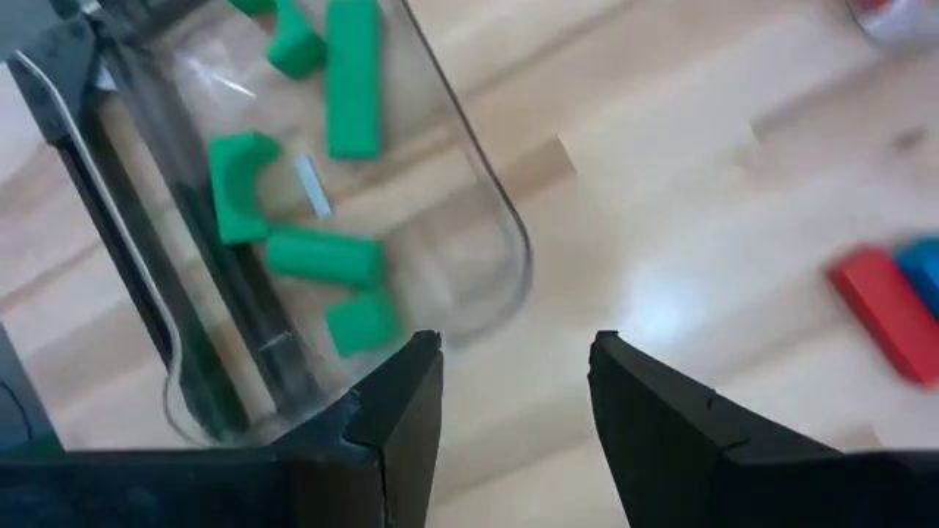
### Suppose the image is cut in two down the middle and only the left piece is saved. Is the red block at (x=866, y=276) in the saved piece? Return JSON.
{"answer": "no"}

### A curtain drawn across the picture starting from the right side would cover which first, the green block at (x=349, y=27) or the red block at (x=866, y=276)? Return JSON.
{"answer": "the red block"}

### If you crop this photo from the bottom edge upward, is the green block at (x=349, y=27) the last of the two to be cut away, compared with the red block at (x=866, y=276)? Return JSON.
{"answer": "yes"}

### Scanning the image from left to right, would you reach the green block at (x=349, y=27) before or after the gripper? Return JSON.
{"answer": "before"}

